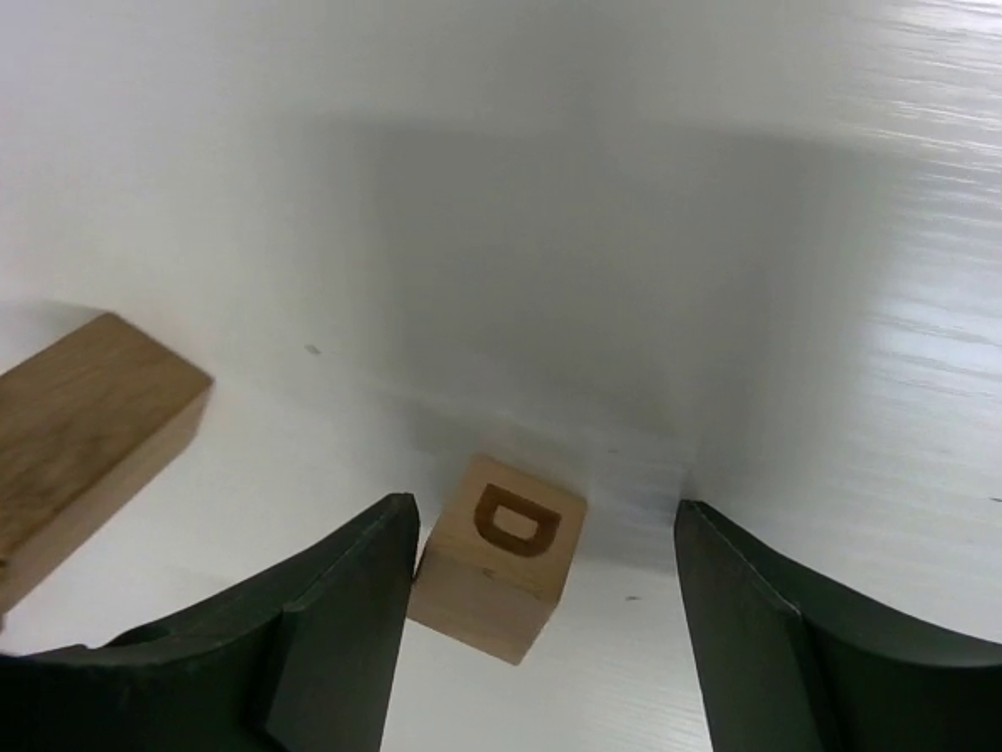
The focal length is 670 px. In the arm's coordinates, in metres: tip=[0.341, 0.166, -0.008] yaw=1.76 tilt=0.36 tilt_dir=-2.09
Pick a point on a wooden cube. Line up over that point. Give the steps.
Wooden cube: pixel (504, 536)
Where the gripper would land: (540, 510)
Offset right in the picture: about -0.004 m
Offset up in the picture: about 0.002 m
Picture right, in the arm's axes = (cos(yaw), sin(yaw)) = (cos(1.76), sin(1.76)) = (-0.188, 0.982)
Picture up, in the arm's axes = (-sin(yaw), cos(yaw)) = (-0.982, -0.188)
Move = offset right * picture right + offset up * picture up = -0.004 * (-0.188, 0.982) + 0.002 * (-0.982, -0.188) = (-0.001, -0.004) m
Target = tip + move = (0.341, 0.166) + (-0.001, -0.004) = (0.340, 0.162) m
Distance to move = sqrt((-0.001)^2 + (-0.004)^2) = 0.004 m
Lined up before the move (within 0.02 m)? 0.004 < 0.02, so yes
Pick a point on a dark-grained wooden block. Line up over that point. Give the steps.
Dark-grained wooden block: pixel (103, 406)
Where the gripper would land: (540, 510)
Offset right in the picture: about -0.095 m
Offset up in the picture: about 0.022 m
Picture right, in the arm's axes = (cos(yaw), sin(yaw)) = (cos(1.76), sin(1.76)) = (-0.188, 0.982)
Picture up, in the arm's axes = (-sin(yaw), cos(yaw)) = (-0.982, -0.188)
Move = offset right * picture right + offset up * picture up = -0.095 * (-0.188, 0.982) + 0.022 * (-0.982, -0.188) = (-0.004, -0.097) m
Target = tip + move = (0.341, 0.166) + (-0.004, -0.097) = (0.337, 0.069) m
Distance to move = sqrt((-0.004)^2 + (-0.097)^2) = 0.097 m
Lined up before the move (within 0.02 m)? 0.097 >= 0.02, so no
